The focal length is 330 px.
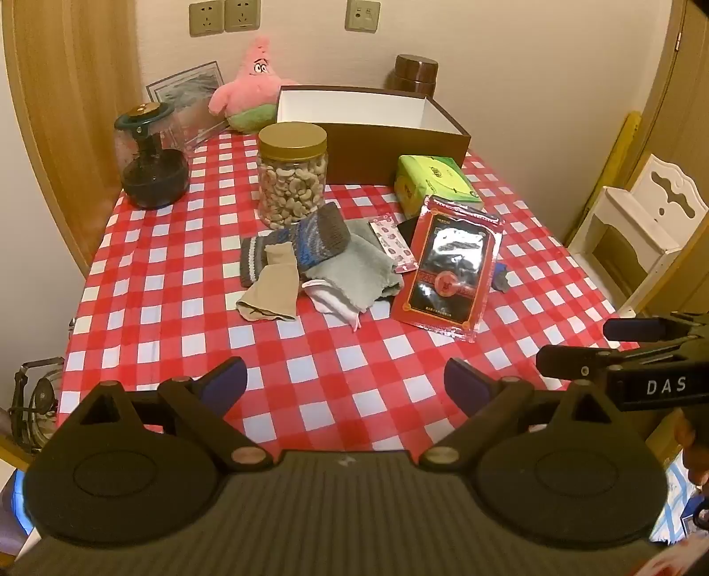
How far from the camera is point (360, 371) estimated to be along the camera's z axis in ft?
1.10

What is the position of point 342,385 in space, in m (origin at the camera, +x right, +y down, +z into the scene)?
(-0.004, 0.105, 0.322)

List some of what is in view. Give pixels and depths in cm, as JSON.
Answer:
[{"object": "green tissue pack", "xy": [436, 181], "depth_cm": 45.9}, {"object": "open brown box", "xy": [399, 142], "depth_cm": 51.9}, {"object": "small sachet", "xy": [394, 241], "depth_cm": 40.1}, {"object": "beige sock", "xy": [270, 288], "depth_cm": 36.6}, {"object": "cashew jar", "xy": [292, 177], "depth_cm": 41.5}, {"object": "grey cloth", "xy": [359, 270], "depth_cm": 38.3}]

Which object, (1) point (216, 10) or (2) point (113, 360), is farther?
(1) point (216, 10)

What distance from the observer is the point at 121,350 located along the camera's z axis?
31.2 cm

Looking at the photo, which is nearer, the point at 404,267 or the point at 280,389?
the point at 280,389

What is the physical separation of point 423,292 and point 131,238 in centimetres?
43.7

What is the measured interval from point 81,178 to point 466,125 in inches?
41.98

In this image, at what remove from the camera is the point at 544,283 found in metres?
0.46

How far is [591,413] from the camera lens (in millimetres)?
60

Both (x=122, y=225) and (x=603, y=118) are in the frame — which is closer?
(x=122, y=225)

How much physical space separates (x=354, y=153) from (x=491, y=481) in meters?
0.55

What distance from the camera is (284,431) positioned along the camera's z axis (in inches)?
11.03

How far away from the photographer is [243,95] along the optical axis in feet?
2.02

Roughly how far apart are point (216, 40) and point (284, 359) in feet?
2.46

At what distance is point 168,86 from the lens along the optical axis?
52.3cm

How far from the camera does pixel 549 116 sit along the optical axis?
3.272 ft

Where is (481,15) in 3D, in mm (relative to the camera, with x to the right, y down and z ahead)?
(393, -776, 672)
